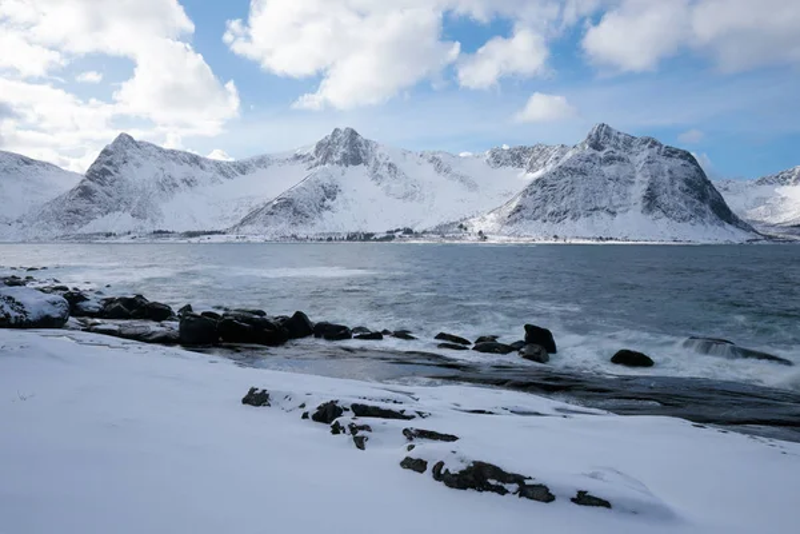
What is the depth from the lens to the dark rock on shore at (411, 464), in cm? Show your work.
Edges: (400, 462), (426, 469)
Actual size across the view ~ 36.7 cm
Size in pixels = sqrt((426 - 400)**2 + (469 - 462)**2) = 27 px
Focal length ~ 490 px
Distance = focal length * actual size / size in pixels = 490 * 36.7 / 27 = 666.0 cm
